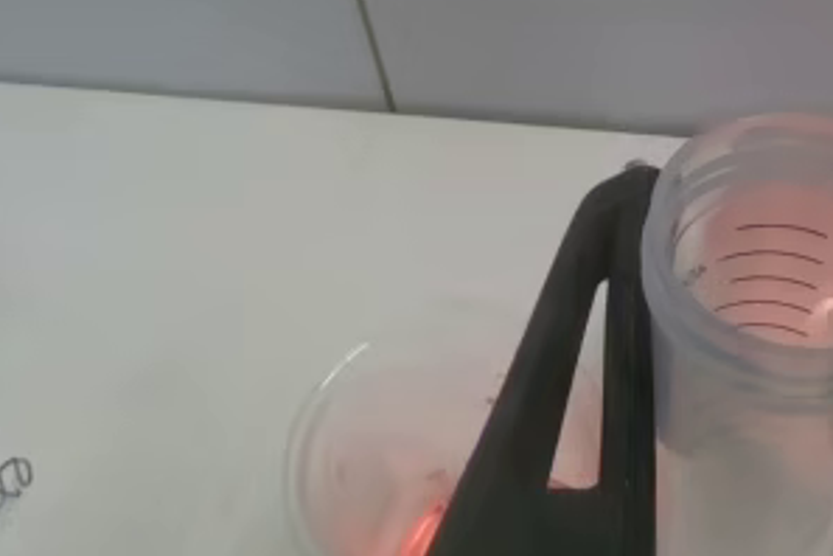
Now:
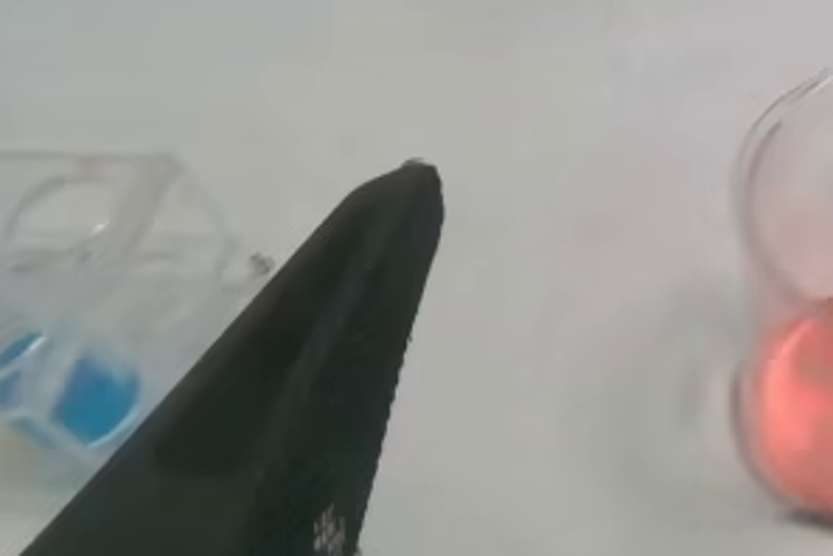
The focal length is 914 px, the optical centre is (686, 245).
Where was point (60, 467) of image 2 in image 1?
out of view
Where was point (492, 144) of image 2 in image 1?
[219, 288]
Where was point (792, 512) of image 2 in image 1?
out of view
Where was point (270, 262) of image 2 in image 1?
out of view
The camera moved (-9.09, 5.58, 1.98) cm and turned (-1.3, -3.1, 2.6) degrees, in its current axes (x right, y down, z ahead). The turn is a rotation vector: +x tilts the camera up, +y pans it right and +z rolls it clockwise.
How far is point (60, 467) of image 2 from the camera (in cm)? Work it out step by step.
In image 1: out of view, so can't triangulate
Estimated depth ≈ 27.7 cm
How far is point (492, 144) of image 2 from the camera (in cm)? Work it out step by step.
In image 1: (219, 288)
Lens distortion: small
Without the rotation = (219, 288) rotated by (1.3, 3.1, -2.6) degrees = (282, 286)
Disparity in x = 282 - 492 = -210 px
Pixels from centre = 282 - 686 = -404 px
Depth = (focal length * move right - pixels from centre * move ahead) / disparity = (914 * (-9.09) - (-404) * 1.98) / (-210) = (-8308.26 - (-799.92)) / (-210) = -7508.34 / (-210) = 35.8 cm
